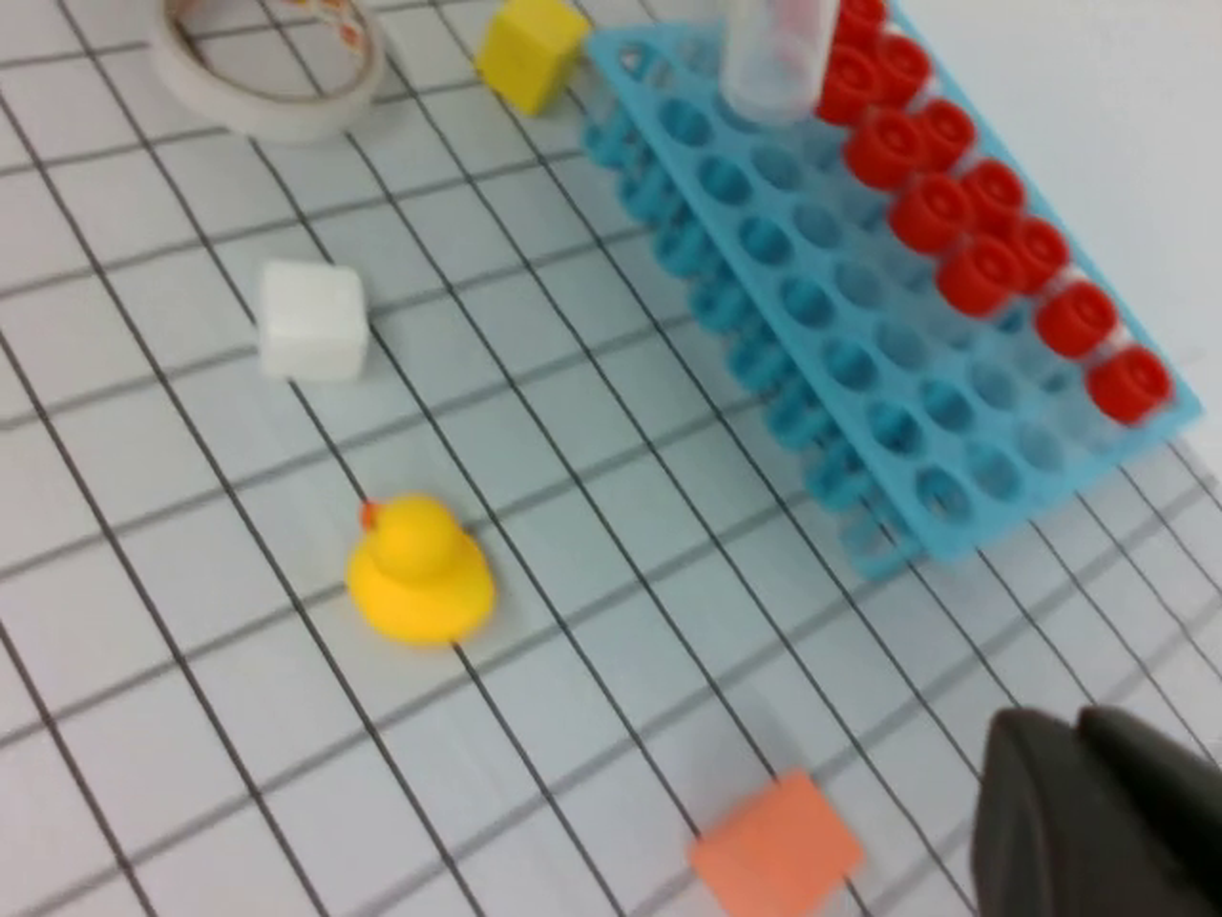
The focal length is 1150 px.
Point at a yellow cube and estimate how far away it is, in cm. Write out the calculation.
Position in the image: (531, 42)
Edges: (489, 32), (569, 68)
Span in the image = sqrt((569 - 489)^2 + (68 - 32)^2) = 88 px
Physical span ≈ 3.8 cm
Distance from the camera = focal length * physical span / span in the image = 1150 * 3.8 / 88 = 49.7 cm
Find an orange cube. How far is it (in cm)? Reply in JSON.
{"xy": [783, 851], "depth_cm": 36.7}
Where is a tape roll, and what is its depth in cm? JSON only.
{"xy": [281, 119], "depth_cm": 45.7}
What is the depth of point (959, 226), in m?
0.502
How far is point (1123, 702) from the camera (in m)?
0.506
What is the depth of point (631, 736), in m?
0.405
